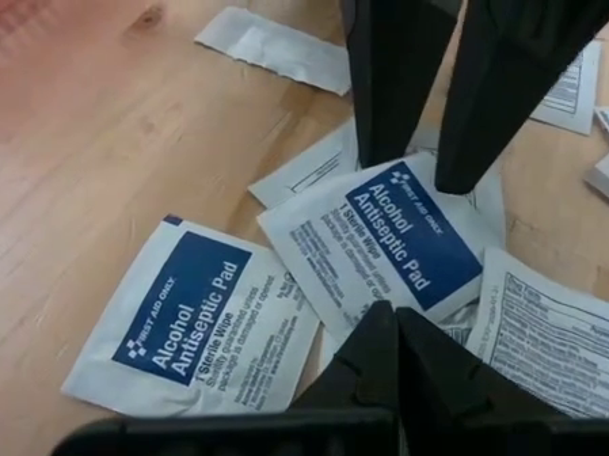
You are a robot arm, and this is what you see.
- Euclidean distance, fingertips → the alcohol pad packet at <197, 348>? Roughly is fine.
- 5 centimeters.
